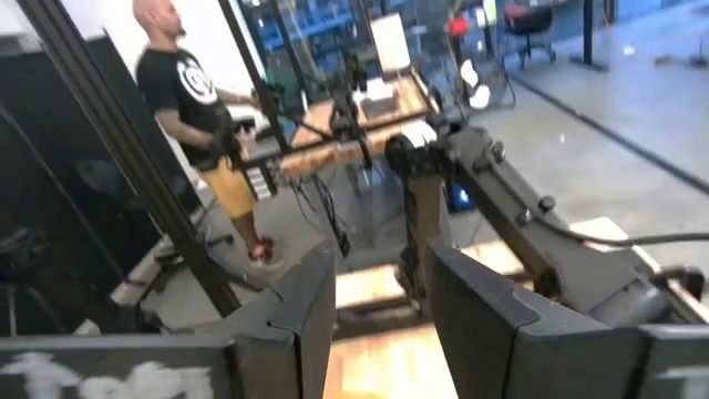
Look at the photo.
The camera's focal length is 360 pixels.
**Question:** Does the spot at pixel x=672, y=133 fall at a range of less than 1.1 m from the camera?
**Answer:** no

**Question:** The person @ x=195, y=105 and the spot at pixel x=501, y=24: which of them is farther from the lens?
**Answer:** That's the spot at pixel x=501, y=24.

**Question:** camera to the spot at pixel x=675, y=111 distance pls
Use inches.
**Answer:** 106 in from the camera.

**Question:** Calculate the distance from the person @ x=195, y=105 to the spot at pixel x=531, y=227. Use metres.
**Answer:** That's roughly 1.61 m.

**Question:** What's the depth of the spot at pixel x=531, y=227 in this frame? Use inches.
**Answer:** 12 in from the camera.

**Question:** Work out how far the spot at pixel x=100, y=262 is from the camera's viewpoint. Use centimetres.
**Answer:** Maybe 261 cm.

